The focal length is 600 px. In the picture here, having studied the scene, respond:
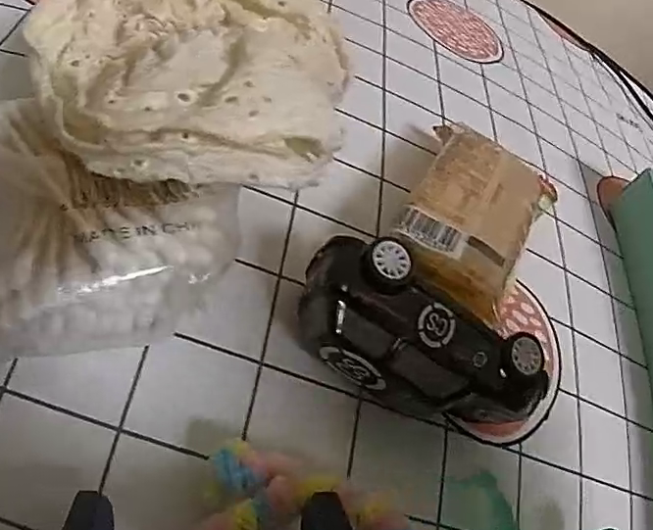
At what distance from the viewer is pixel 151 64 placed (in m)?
0.120

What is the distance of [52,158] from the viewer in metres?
0.128

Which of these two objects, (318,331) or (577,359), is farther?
(577,359)

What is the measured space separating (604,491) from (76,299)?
177 mm

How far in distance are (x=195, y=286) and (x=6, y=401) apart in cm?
5.1

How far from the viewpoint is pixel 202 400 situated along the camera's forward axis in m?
0.140

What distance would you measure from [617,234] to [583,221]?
2.5 centimetres

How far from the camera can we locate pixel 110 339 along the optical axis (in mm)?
129

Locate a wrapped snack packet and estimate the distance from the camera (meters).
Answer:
(478, 221), 0.179 meters

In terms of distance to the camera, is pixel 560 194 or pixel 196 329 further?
pixel 560 194

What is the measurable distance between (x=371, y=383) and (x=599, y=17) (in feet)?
1.566

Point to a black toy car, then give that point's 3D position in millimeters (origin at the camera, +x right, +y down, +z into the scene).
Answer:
(429,340), at (25, 17, 143)

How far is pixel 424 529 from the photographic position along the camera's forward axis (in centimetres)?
14.6

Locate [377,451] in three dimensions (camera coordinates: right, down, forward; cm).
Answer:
(1.5, 4.8, 15.3)

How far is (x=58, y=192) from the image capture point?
12.2 centimetres

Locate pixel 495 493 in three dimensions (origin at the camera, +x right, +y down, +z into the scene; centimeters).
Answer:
(5.1, 6.4, 16.2)

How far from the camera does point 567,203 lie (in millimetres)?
267

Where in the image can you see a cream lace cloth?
(185, 74)

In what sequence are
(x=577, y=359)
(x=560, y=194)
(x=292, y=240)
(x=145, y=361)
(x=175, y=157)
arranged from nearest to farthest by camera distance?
(x=175, y=157), (x=145, y=361), (x=292, y=240), (x=577, y=359), (x=560, y=194)

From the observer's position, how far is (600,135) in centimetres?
33.3
